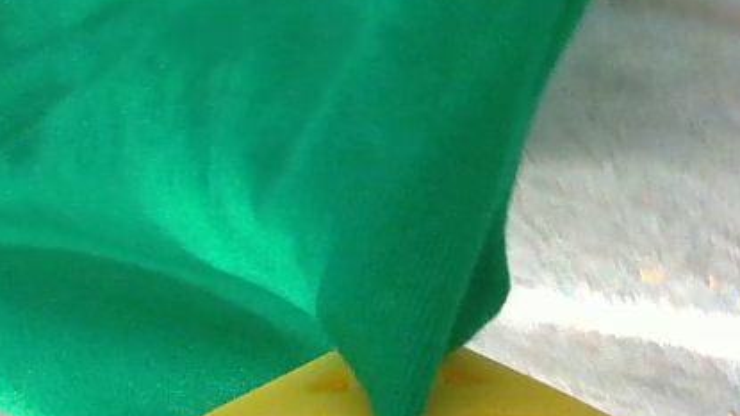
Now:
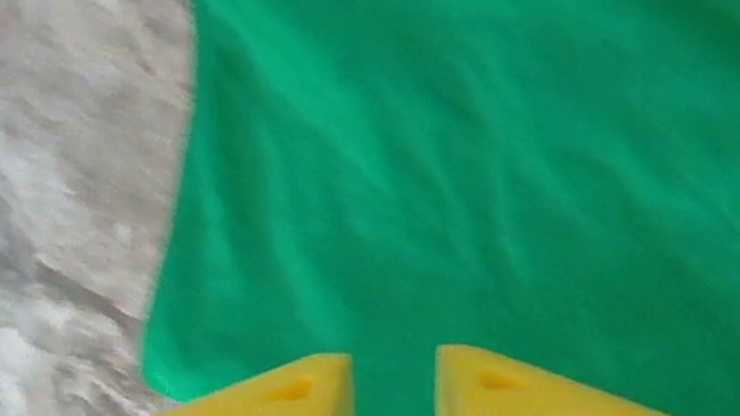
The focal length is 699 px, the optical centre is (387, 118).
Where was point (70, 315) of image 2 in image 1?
out of view
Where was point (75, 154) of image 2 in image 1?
out of view
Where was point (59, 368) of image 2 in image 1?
out of view
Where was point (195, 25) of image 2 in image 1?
out of view
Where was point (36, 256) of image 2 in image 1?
out of view
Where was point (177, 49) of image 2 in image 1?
out of view
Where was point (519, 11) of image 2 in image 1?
out of view
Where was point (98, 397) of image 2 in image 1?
out of view
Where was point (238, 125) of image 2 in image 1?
out of view
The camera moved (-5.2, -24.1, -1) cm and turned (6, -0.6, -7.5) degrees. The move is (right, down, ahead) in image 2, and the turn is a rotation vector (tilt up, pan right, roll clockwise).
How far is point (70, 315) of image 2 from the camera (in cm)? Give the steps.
In image 1: out of view, so can't triangulate
Depth ≈ 36.4 cm
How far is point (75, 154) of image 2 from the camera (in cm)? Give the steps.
In image 1: out of view, so can't triangulate
Depth ≈ 36.3 cm
